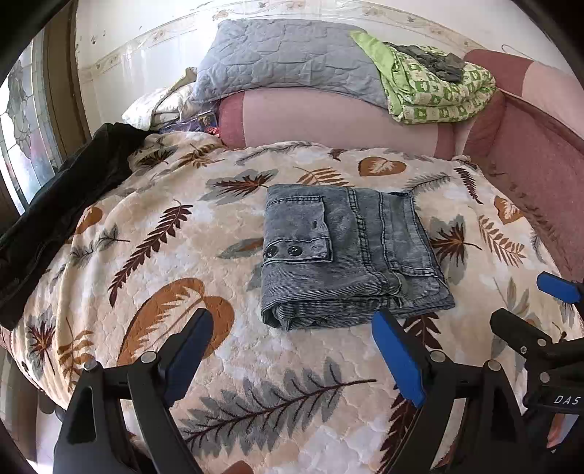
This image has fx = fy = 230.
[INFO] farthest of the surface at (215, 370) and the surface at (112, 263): the surface at (112, 263)
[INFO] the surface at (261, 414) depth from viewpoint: 15 centimeters
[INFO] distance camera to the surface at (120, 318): 21 centimeters
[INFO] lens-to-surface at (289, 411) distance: 15 centimeters
